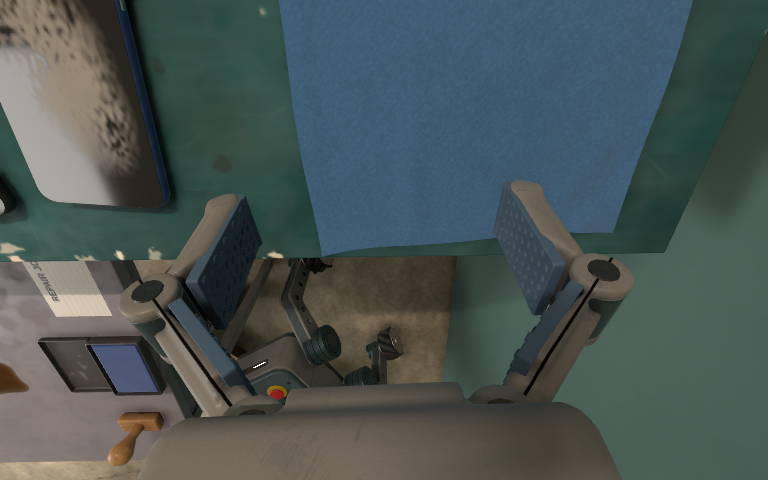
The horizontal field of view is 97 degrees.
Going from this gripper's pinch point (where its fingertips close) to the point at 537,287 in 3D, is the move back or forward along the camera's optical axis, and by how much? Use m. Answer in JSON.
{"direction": "back", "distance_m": 0.032}

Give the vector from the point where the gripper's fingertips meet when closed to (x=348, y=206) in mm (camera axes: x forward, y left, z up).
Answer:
(81, 19, 10)

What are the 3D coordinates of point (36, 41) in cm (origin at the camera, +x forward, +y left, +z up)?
(16.3, 16.6, 9.5)

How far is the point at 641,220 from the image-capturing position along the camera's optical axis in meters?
0.227

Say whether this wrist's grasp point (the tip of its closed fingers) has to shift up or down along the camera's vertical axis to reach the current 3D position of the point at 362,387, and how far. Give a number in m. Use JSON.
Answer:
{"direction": "down", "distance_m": 0.038}

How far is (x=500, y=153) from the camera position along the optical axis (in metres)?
0.202

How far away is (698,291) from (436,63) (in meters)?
0.274

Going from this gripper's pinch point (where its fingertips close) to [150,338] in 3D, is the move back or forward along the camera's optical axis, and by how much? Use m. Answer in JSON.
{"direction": "back", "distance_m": 0.042}

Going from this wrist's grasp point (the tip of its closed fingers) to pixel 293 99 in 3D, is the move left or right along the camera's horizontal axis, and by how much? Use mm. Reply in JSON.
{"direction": "left", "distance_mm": 46}

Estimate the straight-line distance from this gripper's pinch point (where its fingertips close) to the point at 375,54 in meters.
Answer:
0.094

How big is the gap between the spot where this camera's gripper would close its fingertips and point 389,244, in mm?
96

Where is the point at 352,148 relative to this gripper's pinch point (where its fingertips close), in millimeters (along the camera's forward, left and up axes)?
(63, 15, 42)

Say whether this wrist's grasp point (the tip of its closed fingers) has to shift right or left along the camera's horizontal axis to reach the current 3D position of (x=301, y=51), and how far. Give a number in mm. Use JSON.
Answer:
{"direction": "left", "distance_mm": 39}

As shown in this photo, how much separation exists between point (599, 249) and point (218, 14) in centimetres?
26.9

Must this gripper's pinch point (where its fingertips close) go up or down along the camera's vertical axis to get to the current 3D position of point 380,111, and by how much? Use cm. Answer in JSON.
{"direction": "up", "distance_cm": 6.0}

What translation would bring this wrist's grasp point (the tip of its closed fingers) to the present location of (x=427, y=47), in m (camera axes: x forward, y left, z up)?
(0.039, -0.026, 0.088)

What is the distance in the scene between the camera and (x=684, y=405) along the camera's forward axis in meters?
0.283

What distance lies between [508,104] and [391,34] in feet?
0.240

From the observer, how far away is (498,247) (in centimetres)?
23.5

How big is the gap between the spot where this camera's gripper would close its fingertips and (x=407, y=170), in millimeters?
78
